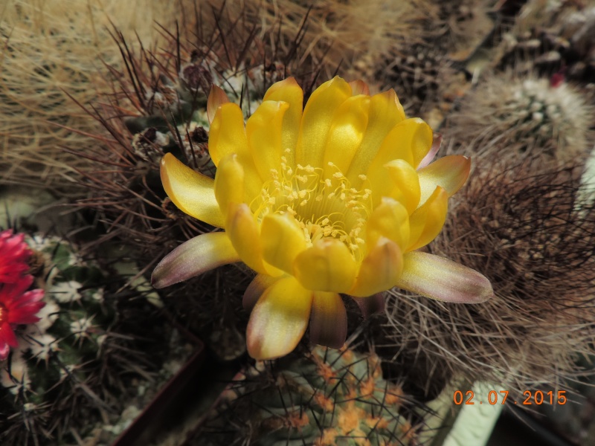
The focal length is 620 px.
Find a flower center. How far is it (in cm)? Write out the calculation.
Location: (317, 202)
Edges: (265, 183), (367, 220)
Apparent size = sqrt((367 - 265)^2 + (220 - 183)^2) = 109 px
True size ≈ 2.0 cm
Depth = focal length * true size / apparent size = 620 * 2.0 / 109 = 11.4 cm
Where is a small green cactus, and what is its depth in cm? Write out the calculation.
Location: (523, 119)
Edges: (449, 117), (592, 120)
Apparent size = sqrt((592 - 449)^2 + (120 - 117)^2) = 143 px
True size ≈ 4.3 cm
Depth = focal length * true size / apparent size = 620 * 4.3 / 143 = 18.6 cm
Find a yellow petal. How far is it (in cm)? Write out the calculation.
Location: (443, 279)
Edges: (403, 267), (493, 293)
Apparent size = sqrt((493 - 403)^2 + (293 - 267)^2) = 94 px
True size ≈ 1.5 cm
Depth = focal length * true size / apparent size = 620 * 1.5 / 94 = 9.9 cm
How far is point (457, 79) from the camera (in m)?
0.223
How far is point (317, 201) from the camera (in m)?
0.118
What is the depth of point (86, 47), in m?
0.161
